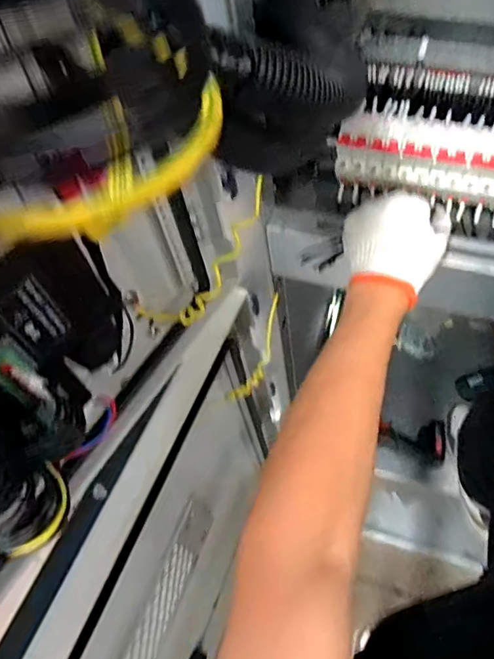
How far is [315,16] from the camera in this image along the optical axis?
0.57m

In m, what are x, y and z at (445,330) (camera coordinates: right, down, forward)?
(0.524, -0.003, 1.243)

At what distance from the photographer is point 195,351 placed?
21.79 inches

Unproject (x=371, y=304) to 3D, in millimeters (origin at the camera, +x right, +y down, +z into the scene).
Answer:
(113, -25, 425)

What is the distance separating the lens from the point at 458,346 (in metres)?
1.21

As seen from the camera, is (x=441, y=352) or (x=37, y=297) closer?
(x=37, y=297)

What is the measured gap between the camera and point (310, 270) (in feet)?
1.77

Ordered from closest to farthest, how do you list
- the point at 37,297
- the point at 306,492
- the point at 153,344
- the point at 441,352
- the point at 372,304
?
the point at 37,297, the point at 306,492, the point at 372,304, the point at 153,344, the point at 441,352

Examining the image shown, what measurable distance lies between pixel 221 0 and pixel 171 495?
63.3 centimetres

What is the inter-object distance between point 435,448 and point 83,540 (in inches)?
34.38

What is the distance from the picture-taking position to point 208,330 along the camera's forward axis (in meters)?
0.56

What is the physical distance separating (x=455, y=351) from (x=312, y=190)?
2.589 feet

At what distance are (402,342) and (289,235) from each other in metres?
0.88

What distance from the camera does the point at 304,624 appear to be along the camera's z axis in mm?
312

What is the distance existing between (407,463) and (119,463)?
0.88 metres

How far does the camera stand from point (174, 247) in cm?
43.9

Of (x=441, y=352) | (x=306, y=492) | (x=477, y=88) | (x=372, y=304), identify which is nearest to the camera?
(x=306, y=492)

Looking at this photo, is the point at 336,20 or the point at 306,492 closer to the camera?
the point at 306,492

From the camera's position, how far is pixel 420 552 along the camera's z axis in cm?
162.6

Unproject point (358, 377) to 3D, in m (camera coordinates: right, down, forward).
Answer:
(0.094, 0.036, 0.405)

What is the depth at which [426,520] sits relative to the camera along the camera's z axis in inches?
72.99

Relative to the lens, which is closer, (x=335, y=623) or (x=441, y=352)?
(x=335, y=623)

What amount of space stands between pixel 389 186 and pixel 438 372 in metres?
0.87
